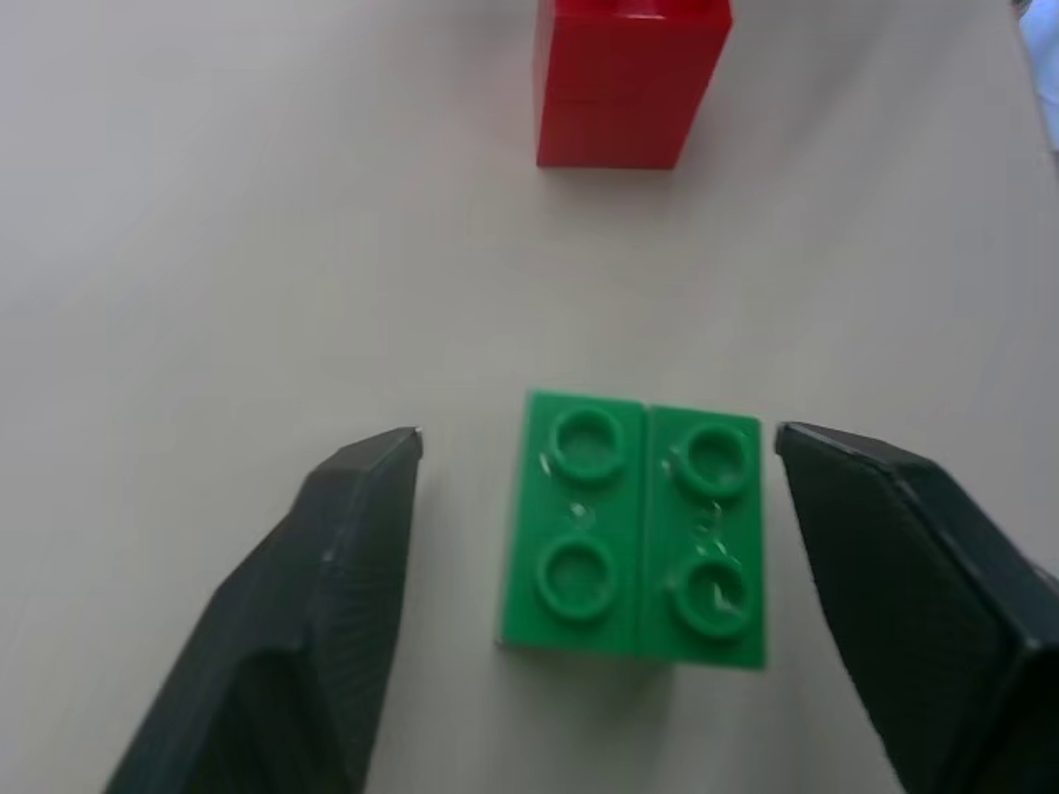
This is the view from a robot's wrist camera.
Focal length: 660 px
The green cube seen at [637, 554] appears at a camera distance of 8 cm.
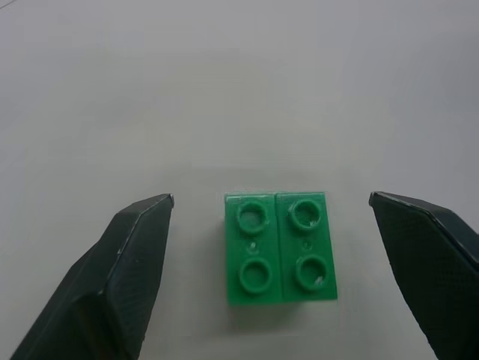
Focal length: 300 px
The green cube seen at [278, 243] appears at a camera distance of 9 cm.
